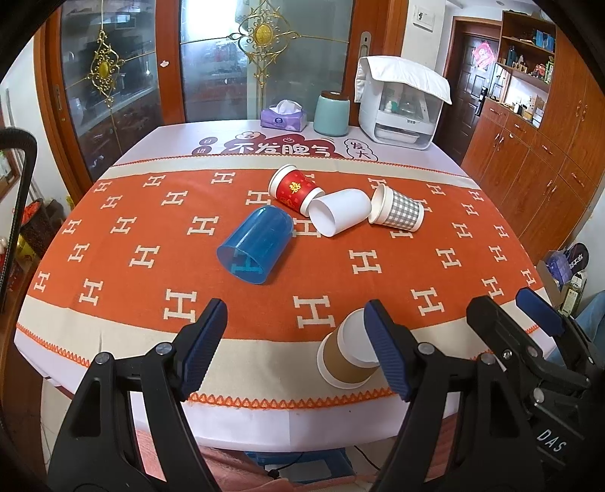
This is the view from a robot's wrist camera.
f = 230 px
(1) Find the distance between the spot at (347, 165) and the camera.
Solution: Approximately 55.6 cm.
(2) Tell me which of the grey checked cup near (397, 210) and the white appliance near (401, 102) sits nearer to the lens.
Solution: The grey checked cup.
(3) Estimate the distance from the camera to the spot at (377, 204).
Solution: Approximately 39.7 cm.
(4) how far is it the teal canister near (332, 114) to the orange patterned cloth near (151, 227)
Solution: Approximately 58.6 cm.
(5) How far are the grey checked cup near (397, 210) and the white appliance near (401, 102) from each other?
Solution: Approximately 48.9 cm.
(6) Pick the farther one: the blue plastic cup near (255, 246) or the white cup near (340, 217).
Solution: The white cup.
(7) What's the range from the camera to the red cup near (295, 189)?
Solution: Approximately 37.6 cm.
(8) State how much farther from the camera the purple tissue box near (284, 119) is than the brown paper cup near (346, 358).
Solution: Approximately 49.3 cm.
